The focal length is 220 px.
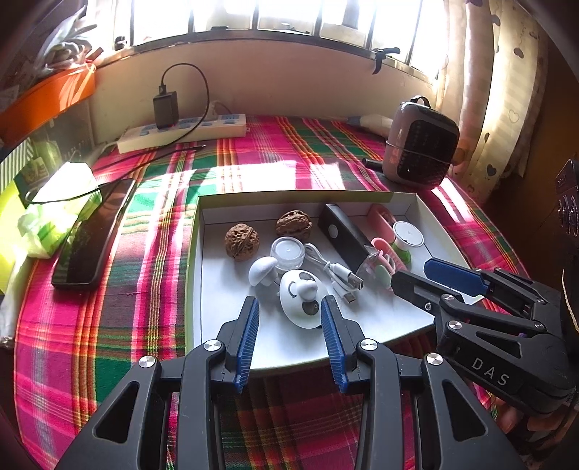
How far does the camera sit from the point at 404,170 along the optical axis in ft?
0.945

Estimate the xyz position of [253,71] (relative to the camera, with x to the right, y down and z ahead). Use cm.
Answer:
(-7.8, -38.1, 37.4)

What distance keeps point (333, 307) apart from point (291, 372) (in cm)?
6.3

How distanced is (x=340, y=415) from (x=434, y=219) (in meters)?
0.212

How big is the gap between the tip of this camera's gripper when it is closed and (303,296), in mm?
17

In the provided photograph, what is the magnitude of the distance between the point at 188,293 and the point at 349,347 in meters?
0.097

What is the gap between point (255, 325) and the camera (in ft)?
0.354

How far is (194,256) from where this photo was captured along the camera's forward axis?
153 millimetres

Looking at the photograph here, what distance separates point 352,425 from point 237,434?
2.94 inches

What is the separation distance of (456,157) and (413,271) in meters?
0.399

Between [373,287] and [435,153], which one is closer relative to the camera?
[373,287]

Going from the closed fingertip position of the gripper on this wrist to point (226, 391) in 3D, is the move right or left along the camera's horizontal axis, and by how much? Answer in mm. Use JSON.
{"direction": "left", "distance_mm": 22}

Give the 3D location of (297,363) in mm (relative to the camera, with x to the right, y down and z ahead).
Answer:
(4, 60, 103)

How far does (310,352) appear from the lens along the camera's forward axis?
141mm

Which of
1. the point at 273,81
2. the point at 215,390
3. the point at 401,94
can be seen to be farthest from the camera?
the point at 401,94

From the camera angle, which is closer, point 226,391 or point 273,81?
point 226,391

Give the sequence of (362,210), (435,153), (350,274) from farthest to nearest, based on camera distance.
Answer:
(435,153)
(362,210)
(350,274)

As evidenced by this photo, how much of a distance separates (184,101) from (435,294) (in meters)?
0.541

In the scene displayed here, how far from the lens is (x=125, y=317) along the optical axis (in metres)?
0.136

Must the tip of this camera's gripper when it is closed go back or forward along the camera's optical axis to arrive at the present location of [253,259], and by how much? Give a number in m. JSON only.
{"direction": "forward", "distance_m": 0.056}

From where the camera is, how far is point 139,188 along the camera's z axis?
0.239 m

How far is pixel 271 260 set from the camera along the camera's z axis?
159 mm

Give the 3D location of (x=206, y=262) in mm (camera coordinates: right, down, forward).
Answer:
(-70, 14, 178)

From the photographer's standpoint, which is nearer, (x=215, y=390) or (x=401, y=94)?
(x=215, y=390)

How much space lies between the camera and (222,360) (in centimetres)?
7.4

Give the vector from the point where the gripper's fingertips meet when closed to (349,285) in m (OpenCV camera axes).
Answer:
(0.048, -0.003, 0.040)

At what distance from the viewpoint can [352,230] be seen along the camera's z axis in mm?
185
